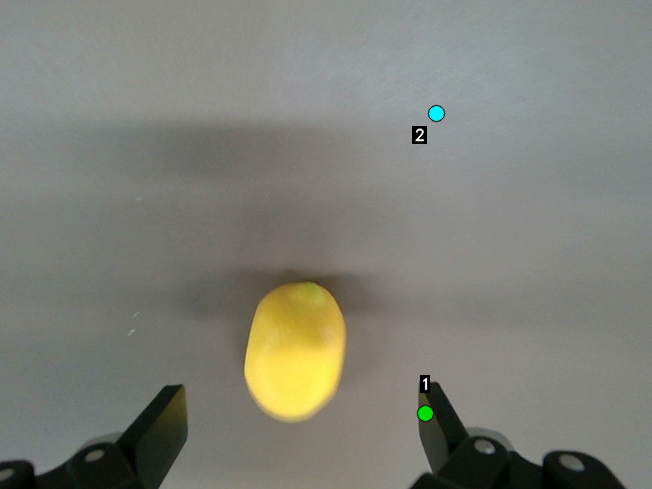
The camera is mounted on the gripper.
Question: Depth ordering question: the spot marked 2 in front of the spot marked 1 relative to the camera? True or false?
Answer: false

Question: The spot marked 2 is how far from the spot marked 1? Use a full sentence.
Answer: As the crow flies, the spot marked 1 to the spot marked 2 is 6.7 inches.

